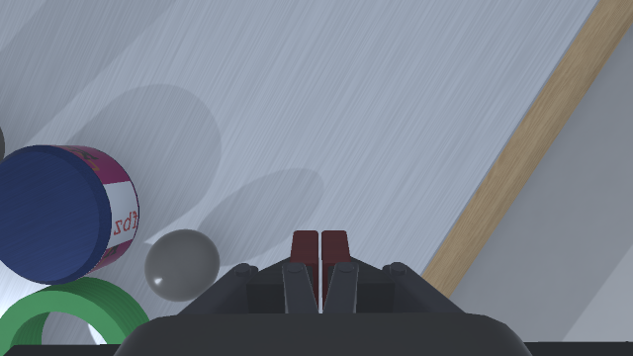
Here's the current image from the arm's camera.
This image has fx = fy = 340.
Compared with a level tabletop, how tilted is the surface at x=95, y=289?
90°

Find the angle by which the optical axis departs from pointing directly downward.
8°

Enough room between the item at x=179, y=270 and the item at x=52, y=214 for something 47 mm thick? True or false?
false

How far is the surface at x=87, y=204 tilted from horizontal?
0°

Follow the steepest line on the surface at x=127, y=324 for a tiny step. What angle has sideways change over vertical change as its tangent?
0°

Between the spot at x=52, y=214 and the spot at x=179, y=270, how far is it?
85 mm

